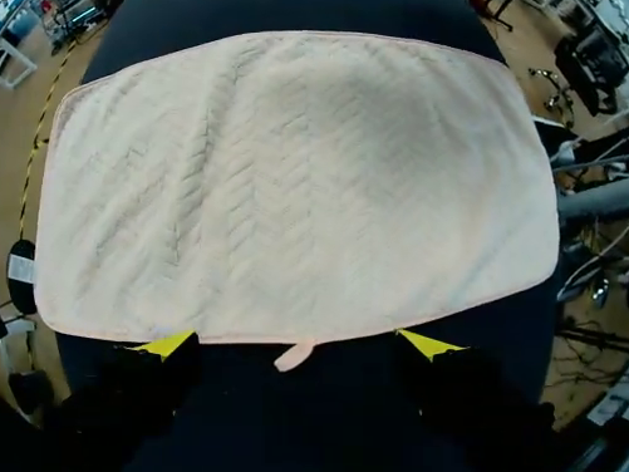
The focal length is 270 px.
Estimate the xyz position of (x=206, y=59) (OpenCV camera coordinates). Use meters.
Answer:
(-0.120, -0.204, 0.238)

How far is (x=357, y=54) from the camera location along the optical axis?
0.25 m

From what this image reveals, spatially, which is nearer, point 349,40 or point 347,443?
point 347,443

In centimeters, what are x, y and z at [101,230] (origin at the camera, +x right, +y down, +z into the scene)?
(-21.7, -0.5, 20.9)

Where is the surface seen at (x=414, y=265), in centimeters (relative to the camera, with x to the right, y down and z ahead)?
(9.3, 2.7, 23.3)

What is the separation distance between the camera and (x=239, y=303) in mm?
216

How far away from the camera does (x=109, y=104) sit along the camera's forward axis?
0.22 meters

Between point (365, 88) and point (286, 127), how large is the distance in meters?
0.10

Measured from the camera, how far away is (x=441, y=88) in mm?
257

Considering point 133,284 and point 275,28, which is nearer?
point 133,284

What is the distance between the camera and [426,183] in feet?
0.80

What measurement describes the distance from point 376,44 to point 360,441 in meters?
0.44

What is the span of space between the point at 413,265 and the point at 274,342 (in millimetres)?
142

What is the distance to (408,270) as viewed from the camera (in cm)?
23.2

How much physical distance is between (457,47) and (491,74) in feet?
0.21

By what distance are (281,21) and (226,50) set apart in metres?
0.09

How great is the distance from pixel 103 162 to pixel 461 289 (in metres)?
0.40

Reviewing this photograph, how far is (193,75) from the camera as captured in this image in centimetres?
23.5

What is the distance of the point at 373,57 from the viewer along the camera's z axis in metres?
0.26

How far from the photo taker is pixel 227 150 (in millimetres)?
230
